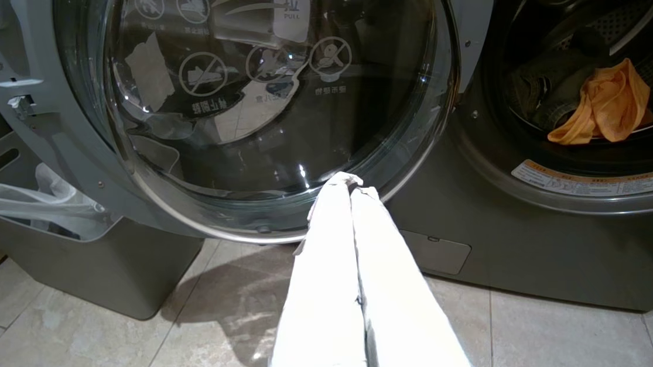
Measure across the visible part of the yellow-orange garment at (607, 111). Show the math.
Actual size ≈ 10.9 cm
Endpoints: (580, 93), (633, 130)
Size in the image = sqrt((633 - 580)^2 + (130 - 93)^2) = 65 px
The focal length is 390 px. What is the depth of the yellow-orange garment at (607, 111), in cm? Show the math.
Depth = focal length * actual size / size in the image = 390 * 10.9 / 65 = 65.4 cm
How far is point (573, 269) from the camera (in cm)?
79.7
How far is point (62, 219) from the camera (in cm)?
70.7
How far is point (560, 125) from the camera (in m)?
0.697
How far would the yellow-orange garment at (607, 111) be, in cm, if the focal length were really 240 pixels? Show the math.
Depth = focal length * actual size / size in the image = 240 * 10.9 / 65 = 40.2 cm
